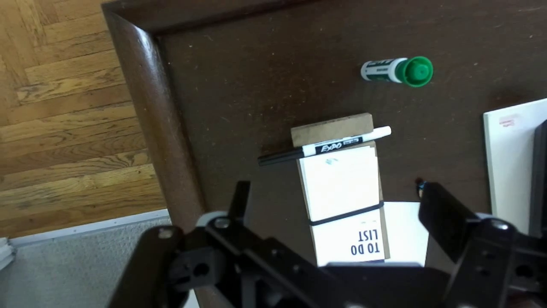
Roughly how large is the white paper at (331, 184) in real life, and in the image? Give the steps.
Physical size: about 7.5 cm
Edge pixels: (304, 190), (377, 176)
Size in pixels = sqrt((377 - 304)^2 + (190 - 176)^2) = 74 px
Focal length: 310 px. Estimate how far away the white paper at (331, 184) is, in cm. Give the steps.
Distance from the camera = focal length * physical size / size in pixels = 310 * 7.5 / 74 = 31.4 cm
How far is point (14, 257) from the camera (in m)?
1.164
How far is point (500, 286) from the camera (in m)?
0.078
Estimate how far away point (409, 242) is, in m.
0.355
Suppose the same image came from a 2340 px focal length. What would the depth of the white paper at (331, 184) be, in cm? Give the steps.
Distance from the camera = focal length * physical size / size in pixels = 2340 * 7.5 / 74 = 237.2 cm
